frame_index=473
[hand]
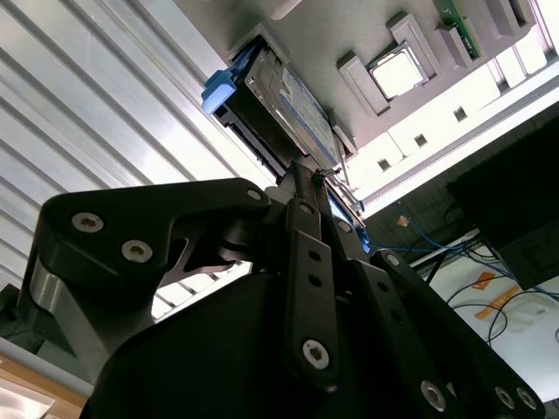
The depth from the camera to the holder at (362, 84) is 28.4 cm.
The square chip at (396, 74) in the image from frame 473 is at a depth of 27.8 cm.
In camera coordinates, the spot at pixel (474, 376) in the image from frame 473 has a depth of 8.2 cm.
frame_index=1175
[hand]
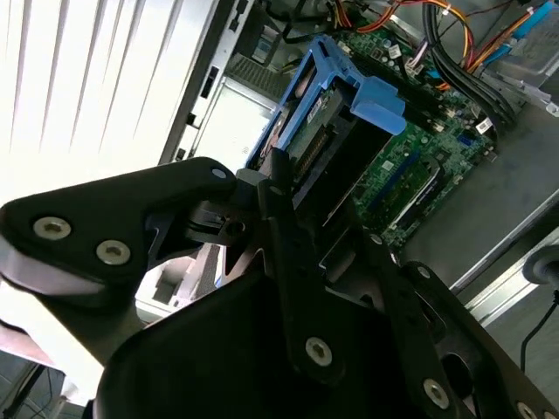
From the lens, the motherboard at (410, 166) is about 44.7 cm away.
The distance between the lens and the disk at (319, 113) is 13.8 cm.
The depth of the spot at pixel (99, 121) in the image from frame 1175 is 47.2 cm.
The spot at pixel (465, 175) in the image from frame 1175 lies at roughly 46.8 cm from the camera.
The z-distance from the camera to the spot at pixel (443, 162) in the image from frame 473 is 33.5 cm.
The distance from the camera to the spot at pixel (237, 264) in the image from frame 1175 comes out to 10.8 cm.
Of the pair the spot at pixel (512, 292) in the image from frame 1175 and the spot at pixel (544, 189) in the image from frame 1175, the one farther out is the spot at pixel (512, 292) in the image from frame 1175.
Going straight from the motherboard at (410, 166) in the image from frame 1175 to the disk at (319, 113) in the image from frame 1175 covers 34.7 cm.
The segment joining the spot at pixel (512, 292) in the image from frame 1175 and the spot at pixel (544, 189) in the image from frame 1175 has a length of 34.3 cm.
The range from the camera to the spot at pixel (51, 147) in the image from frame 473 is 33.9 cm.
